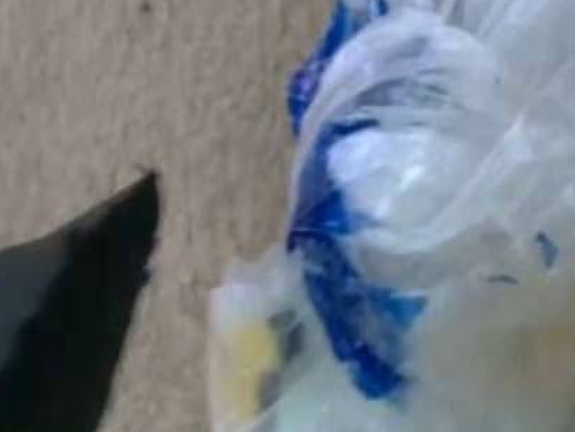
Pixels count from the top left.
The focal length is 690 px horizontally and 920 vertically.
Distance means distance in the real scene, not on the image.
Operator: For the log: distance between the spot at (167, 353) and the spot at (274, 200)? Answer in a sentence.
Robot: Between the spot at (167, 353) and the spot at (274, 200), the distance is 5.2 cm.
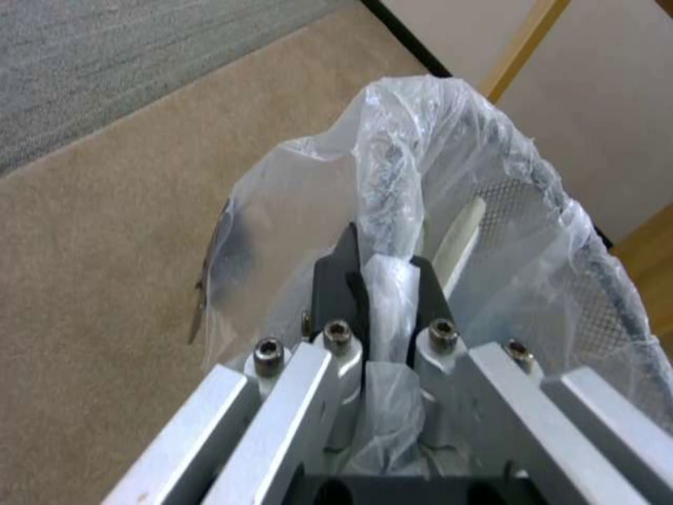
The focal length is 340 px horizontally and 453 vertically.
Operator: For the log: distance between the spot at (362, 55) and the spot at (446, 120)? Answer in a sentence.
Robot: Between the spot at (362, 55) and the spot at (446, 120), the distance is 110.8 cm.
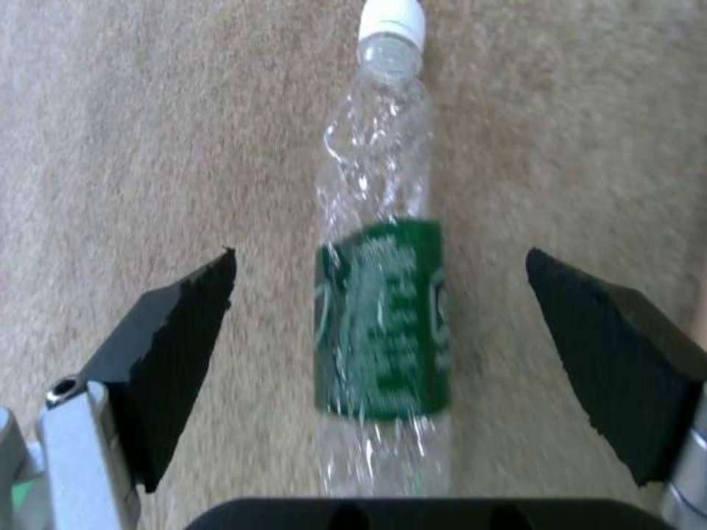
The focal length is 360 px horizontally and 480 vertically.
Operator: For the log: distance between the spot at (302, 119) and the spot at (479, 123)? Answer in a sentence.
Robot: Between the spot at (302, 119) and the spot at (479, 123), the distance is 9.6 cm.
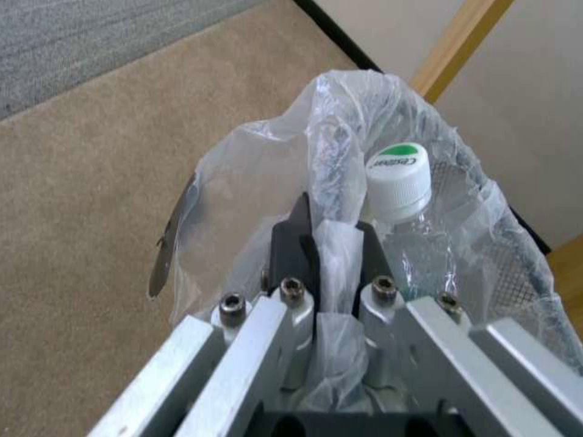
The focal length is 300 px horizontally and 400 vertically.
Operator: For the log: distance between the white cap at (397, 175) and the trash bin at (517, 273)? Answer in a sentence.
Robot: Between the white cap at (397, 175) and the trash bin at (517, 273), the distance is 12.0 cm.
